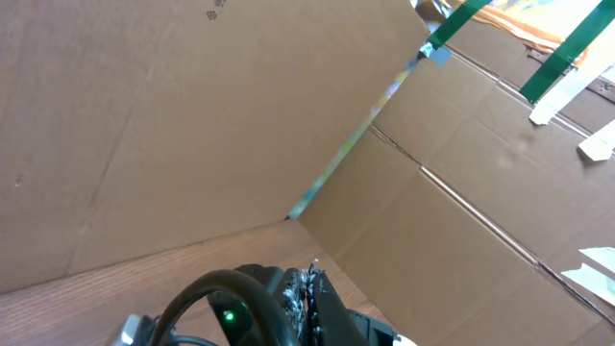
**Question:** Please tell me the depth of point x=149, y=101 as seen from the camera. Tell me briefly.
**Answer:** Somewhere near 44.4 cm.

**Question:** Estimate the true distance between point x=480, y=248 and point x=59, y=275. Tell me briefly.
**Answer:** Around 97.6 cm.

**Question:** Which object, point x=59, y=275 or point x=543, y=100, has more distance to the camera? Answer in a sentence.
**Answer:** Point x=543, y=100 is the more distant one.

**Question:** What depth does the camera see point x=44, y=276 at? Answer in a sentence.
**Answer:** I'd estimate 52.1 cm.

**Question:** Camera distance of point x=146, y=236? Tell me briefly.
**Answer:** Roughly 64.2 cm from the viewpoint.

